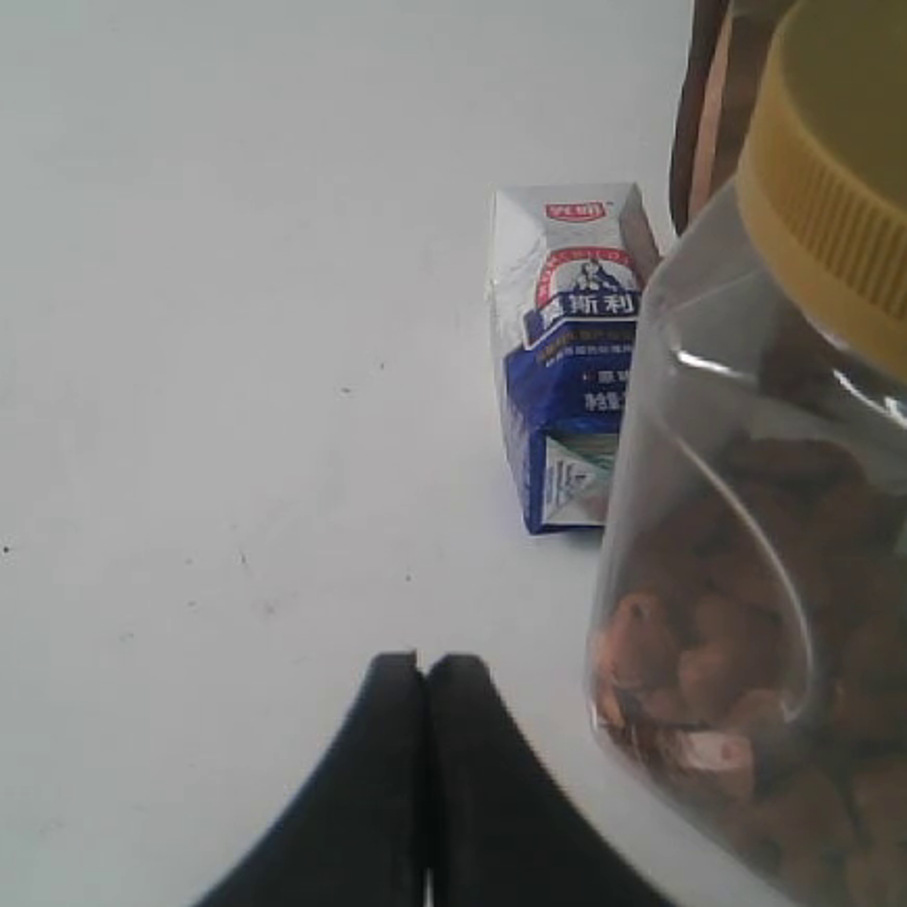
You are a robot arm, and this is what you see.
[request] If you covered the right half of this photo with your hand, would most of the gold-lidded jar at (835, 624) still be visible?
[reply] no
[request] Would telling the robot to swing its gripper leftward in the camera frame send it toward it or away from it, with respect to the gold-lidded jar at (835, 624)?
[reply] away from it
